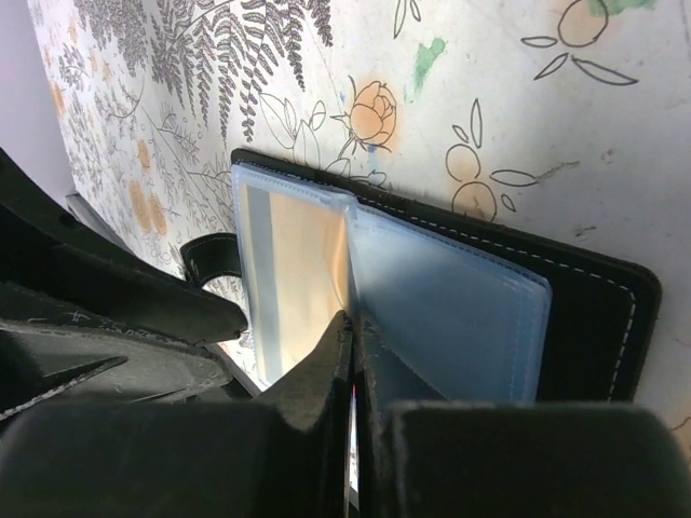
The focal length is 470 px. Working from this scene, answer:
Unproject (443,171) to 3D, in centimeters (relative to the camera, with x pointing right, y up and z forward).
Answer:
(2.4, 2.1, 11.2)

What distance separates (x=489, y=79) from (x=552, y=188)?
2.6 centimetres

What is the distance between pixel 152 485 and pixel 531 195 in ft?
0.29

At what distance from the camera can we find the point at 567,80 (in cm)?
8.4

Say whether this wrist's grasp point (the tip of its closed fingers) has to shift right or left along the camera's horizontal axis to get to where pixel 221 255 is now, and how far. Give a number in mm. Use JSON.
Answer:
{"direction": "left", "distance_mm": 58}

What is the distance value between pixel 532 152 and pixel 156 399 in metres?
0.15

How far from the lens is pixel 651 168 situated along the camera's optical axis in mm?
76

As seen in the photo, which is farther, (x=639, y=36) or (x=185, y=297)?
(x=185, y=297)

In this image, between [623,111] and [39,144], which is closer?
[623,111]

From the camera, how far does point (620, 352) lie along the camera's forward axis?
0.09m

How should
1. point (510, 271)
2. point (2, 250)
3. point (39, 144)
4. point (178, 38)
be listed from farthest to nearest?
point (39, 144)
point (178, 38)
point (2, 250)
point (510, 271)

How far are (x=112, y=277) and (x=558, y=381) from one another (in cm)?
16.2

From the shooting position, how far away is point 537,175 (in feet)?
0.30

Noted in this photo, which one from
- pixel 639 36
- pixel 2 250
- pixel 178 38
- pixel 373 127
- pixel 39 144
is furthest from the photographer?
pixel 39 144

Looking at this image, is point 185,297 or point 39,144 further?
point 39,144

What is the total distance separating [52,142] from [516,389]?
656 millimetres

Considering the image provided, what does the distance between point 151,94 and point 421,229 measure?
0.669ft

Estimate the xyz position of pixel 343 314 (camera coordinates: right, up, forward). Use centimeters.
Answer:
(0.0, -1.7, 13.9)

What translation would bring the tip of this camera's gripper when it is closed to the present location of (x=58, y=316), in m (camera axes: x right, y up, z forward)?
(-0.097, 0.001, 0.005)

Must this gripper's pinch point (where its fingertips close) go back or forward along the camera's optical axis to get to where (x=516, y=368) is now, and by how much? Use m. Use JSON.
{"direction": "back", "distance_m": 0.046}

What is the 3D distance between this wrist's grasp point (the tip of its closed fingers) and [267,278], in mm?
48

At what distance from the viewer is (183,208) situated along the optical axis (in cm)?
26.6

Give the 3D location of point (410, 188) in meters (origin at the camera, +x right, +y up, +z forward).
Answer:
(0.017, 0.018, 0.122)

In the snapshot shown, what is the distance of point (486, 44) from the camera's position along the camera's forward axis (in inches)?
3.71

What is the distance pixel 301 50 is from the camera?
0.14m

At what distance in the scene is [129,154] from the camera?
323 mm

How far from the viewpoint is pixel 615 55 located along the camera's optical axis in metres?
0.08
